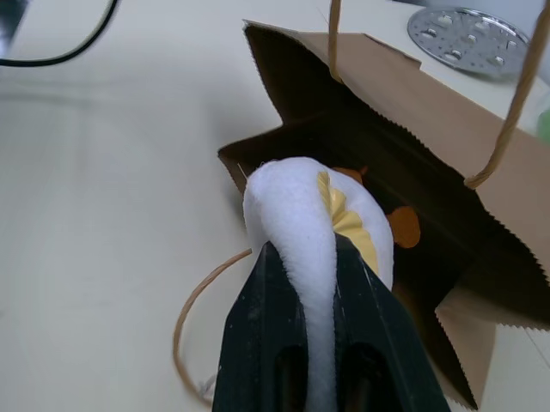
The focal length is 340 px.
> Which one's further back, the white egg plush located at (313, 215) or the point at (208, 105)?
point at (208, 105)
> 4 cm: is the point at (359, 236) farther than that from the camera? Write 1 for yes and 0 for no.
1
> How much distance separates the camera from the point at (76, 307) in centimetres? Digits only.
19.4
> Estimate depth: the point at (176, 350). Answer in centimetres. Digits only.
19.2
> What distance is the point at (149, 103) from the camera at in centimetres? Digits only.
30.3
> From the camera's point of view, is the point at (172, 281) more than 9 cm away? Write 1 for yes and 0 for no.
1
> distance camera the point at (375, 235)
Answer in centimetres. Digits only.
11.3
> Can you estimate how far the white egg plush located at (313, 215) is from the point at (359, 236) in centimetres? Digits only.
2.6
